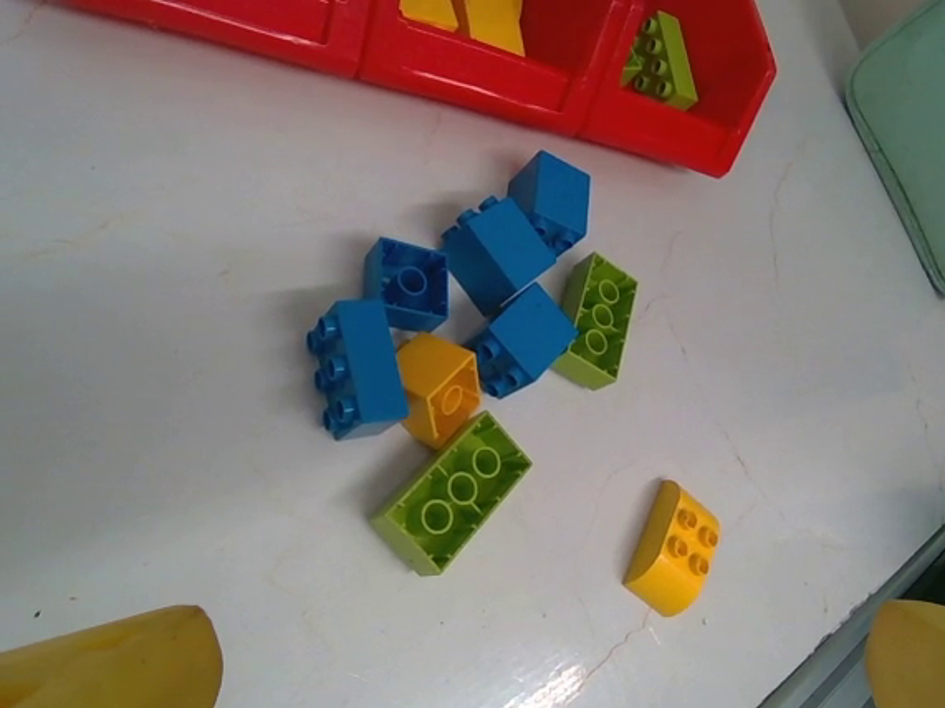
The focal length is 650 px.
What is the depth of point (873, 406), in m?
0.49
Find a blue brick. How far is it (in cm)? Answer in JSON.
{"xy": [358, 379], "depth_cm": 23.8}
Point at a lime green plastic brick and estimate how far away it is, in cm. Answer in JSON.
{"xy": [427, 521], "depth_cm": 25.7}
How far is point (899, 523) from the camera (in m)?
0.47
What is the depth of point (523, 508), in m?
0.30
